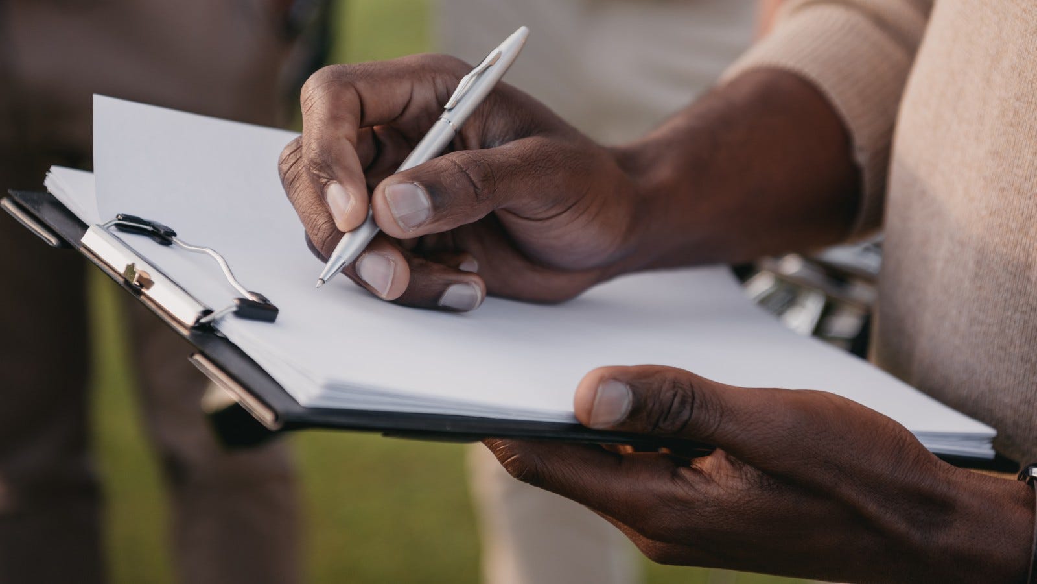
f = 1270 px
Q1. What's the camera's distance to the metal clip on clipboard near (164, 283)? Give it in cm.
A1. 41.5 centimeters.

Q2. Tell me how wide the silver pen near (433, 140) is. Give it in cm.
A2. 0.8 centimeters.

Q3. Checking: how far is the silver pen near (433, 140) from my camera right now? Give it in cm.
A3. 46.6 centimeters.

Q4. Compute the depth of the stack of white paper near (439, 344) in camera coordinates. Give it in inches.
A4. 17.1 inches.

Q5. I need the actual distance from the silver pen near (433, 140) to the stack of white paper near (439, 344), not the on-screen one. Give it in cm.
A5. 8.0 centimeters.

